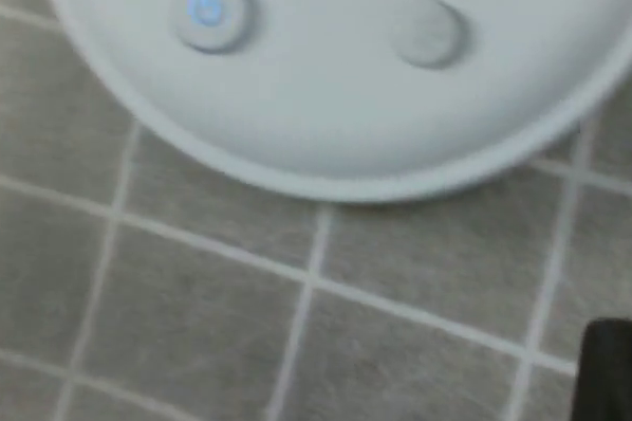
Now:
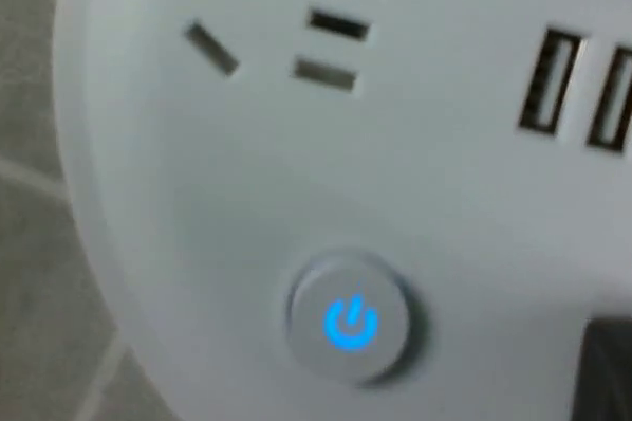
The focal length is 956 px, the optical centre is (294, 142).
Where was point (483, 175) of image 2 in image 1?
out of view
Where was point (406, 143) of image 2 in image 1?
out of view
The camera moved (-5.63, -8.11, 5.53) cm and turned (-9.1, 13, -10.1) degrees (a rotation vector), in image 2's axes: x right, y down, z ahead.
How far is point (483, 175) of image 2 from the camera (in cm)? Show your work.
In image 1: out of view, so can't triangulate
Depth ≈ 11.7 cm
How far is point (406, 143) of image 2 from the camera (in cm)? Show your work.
In image 1: out of view, so can't triangulate
Depth ≈ 11.6 cm
